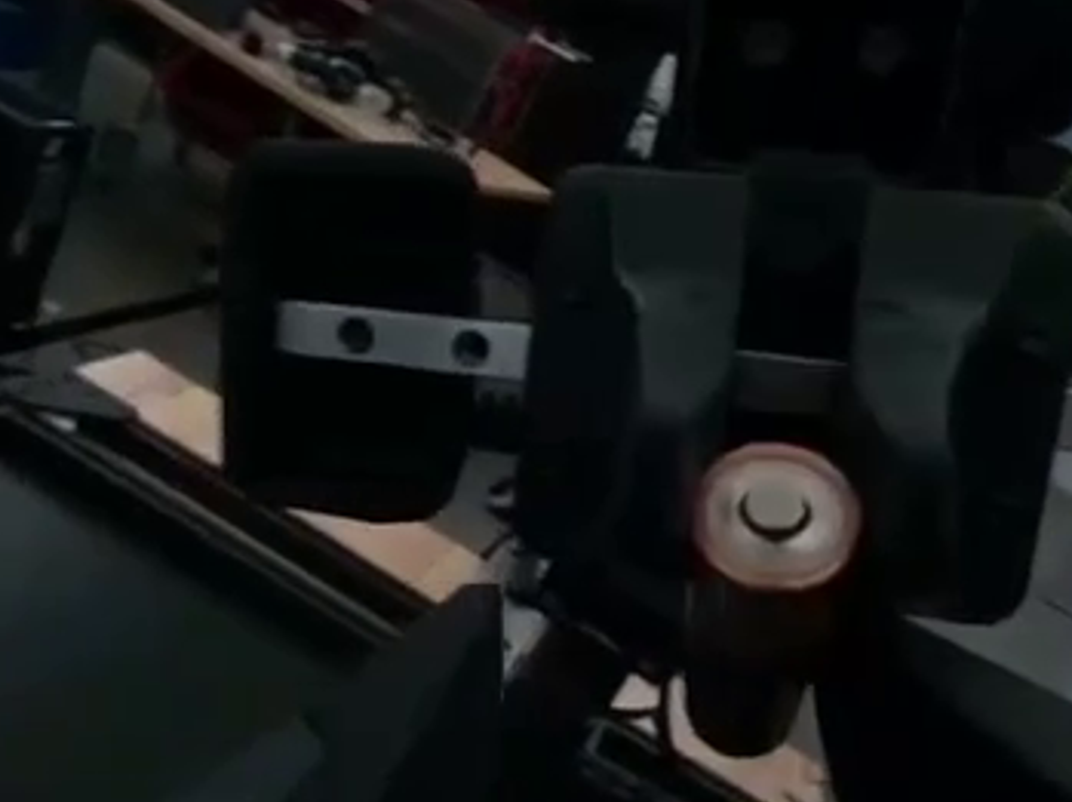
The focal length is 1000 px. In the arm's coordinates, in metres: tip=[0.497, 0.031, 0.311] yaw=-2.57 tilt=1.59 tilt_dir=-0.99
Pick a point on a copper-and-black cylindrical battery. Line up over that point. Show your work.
Copper-and-black cylindrical battery: at (757, 588)
Spot straight below the gripper: below the picture
Offset right in the picture: about -0.002 m
Offset up in the picture: about -0.019 m, ignoring height (the point only appears above the landing spot because of the viewpoint)
Picture right, in the arm's axes = (cos(yaw), sin(yaw)) = (cos(-2.57), sin(-2.57)) = (-0.841, -0.541)
Picture up, in the arm's axes = (-sin(yaw), cos(yaw)) = (0.541, -0.841)
Move = offset right * picture right + offset up * picture up = -0.002 * (-0.841, -0.541) + (-0.019) * (0.541, -0.841) = (-0.009, 0.017) m
Goal = tip + move = (0.497, 0.031) + (-0.009, 0.017) = (0.488, 0.048) m
Length of the move = sqrt((-0.009)^2 + 0.017^2) = 0.019 m
Lined up before moving (within 0.02 m)? 0.019 < 0.02, so yes
